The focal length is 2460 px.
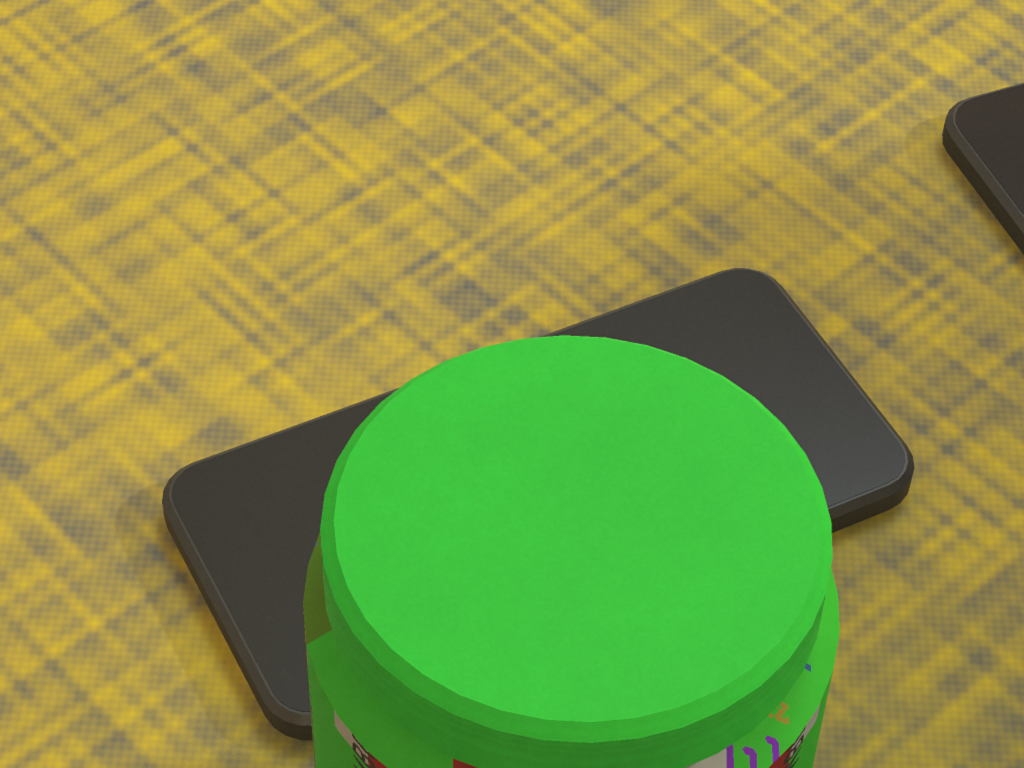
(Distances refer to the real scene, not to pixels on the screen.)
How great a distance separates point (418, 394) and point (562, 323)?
166 mm

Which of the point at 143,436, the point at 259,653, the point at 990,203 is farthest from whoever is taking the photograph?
the point at 990,203

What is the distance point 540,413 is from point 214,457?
14.4 centimetres

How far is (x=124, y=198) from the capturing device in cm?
55.5

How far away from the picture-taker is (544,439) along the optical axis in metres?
0.364

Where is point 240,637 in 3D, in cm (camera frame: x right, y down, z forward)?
(-5.2, 4.8, 46.7)

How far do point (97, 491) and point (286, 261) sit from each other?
74 mm

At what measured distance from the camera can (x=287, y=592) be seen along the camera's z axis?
0.474 m

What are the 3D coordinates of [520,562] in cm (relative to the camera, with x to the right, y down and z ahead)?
(0.1, 2.5, 34.9)

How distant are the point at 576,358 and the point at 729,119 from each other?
214mm

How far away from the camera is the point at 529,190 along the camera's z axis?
559 millimetres

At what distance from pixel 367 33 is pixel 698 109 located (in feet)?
0.271

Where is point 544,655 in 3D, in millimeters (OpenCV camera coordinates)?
(4, 37, 338)

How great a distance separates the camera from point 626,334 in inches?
20.47

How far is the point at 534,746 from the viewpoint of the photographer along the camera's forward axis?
1.093 ft

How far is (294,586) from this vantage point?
47.5 cm

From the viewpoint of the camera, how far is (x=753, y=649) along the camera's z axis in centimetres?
34.0

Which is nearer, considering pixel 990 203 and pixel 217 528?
pixel 217 528

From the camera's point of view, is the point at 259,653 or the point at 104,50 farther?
the point at 104,50

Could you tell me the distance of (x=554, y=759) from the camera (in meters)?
0.335

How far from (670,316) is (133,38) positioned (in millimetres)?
157

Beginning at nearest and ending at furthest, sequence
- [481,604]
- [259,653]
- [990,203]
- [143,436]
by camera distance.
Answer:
[481,604] → [259,653] → [143,436] → [990,203]

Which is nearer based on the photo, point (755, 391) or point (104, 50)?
point (755, 391)
